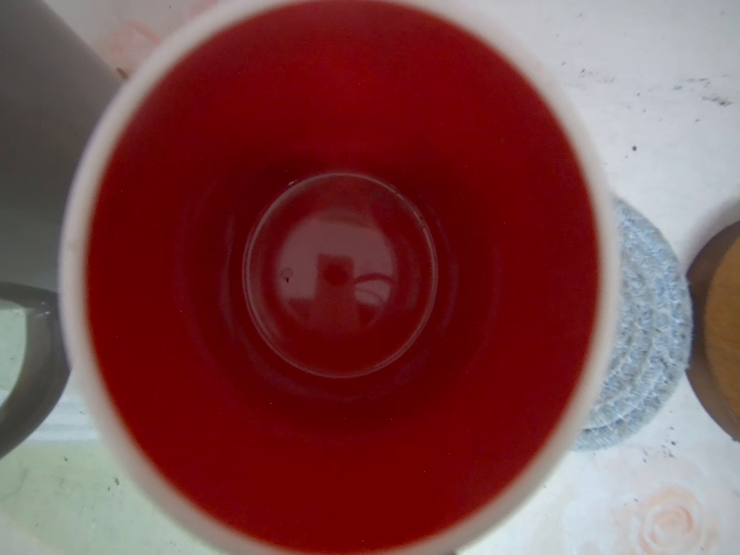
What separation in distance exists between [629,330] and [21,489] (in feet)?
0.89

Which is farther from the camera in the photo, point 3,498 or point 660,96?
point 660,96

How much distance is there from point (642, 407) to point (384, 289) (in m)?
0.13

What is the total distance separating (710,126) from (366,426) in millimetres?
214

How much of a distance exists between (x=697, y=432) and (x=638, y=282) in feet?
0.23

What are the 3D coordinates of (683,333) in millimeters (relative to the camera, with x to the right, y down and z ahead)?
(139, 23, 147)

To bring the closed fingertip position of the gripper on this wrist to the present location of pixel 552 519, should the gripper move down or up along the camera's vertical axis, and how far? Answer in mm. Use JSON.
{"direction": "down", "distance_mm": 52}

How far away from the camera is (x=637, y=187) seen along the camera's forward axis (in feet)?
0.51

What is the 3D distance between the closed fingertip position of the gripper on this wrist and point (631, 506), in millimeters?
141

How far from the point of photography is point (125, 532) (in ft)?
0.42

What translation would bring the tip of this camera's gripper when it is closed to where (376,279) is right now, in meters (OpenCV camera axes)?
(0.008, -0.048, 0.028)

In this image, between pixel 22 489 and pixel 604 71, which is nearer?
pixel 22 489

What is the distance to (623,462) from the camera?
14.9cm

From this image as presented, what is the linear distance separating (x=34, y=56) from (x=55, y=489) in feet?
0.52

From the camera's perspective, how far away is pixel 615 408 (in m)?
0.14

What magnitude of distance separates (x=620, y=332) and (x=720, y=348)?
3.9cm

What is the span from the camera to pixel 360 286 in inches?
4.86

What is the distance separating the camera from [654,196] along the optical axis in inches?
6.16

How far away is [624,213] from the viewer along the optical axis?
148 millimetres

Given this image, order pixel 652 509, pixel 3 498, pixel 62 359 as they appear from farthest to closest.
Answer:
pixel 652 509 > pixel 3 498 > pixel 62 359

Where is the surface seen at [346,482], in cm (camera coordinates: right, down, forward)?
(-0.5, 4.2, 7.0)

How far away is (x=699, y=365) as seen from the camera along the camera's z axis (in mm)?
147

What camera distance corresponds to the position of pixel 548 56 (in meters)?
0.15

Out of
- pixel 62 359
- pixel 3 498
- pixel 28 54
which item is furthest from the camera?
pixel 3 498

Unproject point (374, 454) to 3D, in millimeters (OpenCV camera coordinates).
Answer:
(1, 39, 75)

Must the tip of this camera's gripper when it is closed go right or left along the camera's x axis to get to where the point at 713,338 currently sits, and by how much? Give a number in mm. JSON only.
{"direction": "right", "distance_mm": 153}
